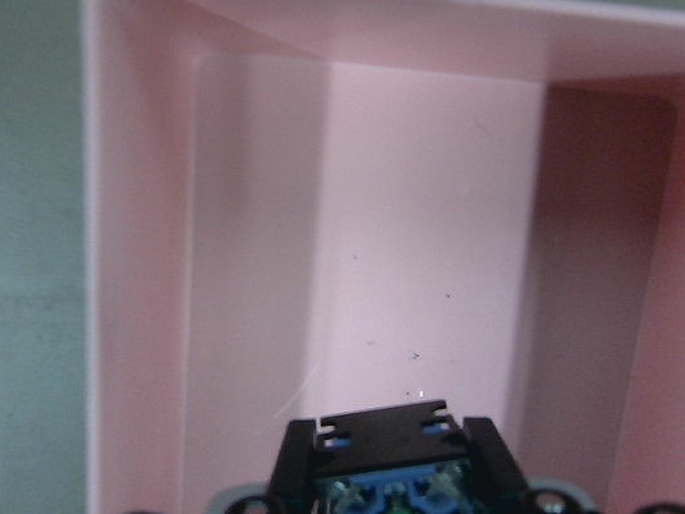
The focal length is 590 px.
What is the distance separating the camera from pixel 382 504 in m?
0.127

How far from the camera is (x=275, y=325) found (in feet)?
0.935

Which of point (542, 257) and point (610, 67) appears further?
point (542, 257)

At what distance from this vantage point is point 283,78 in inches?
10.36

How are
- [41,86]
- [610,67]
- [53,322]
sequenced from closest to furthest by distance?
[610,67], [41,86], [53,322]

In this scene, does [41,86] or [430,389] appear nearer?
[41,86]

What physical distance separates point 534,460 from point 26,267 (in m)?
0.270

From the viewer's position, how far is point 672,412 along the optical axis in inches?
11.02

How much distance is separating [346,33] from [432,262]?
0.119 m

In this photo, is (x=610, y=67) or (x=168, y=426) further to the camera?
(x=168, y=426)

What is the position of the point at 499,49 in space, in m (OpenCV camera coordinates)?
(0.059, -0.079, 0.223)

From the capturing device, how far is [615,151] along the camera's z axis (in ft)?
0.928

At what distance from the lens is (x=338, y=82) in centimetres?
26.6

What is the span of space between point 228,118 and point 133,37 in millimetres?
81

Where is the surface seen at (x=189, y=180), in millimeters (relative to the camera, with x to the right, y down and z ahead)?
(-69, -35, 269)

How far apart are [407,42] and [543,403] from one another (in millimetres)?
193

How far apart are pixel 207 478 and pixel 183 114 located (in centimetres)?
17.7

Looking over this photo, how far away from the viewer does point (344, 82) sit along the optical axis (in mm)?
266

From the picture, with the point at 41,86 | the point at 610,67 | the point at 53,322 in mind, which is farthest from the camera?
the point at 53,322

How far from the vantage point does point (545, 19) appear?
0.600 ft

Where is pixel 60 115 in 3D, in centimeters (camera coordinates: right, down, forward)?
(-12.8, -6.4, 26.8)

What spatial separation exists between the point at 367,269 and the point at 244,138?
0.274 ft

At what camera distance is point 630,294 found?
29.7 cm
